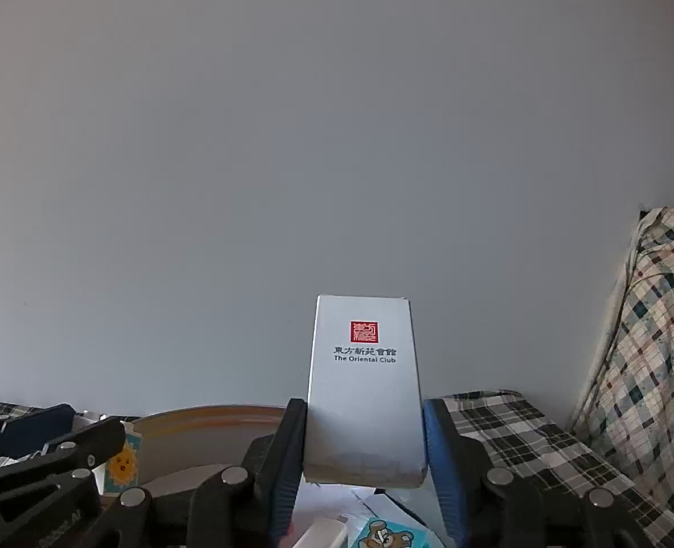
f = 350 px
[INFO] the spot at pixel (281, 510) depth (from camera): 2.7 in.
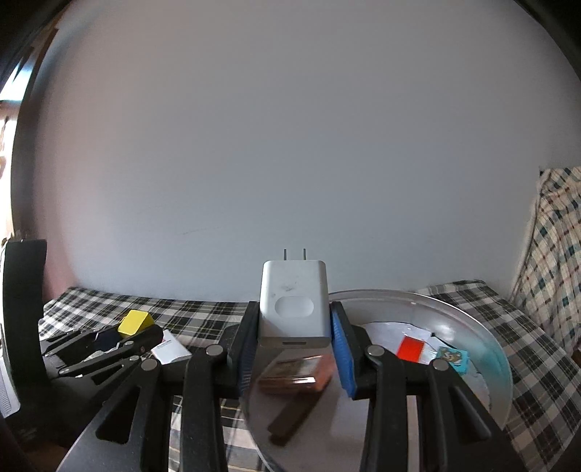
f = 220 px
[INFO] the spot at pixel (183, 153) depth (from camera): 13.3 in.
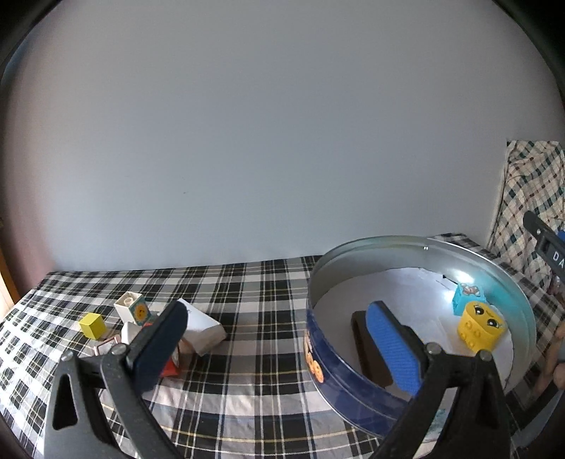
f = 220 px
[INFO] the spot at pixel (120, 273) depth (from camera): 14.2 in.
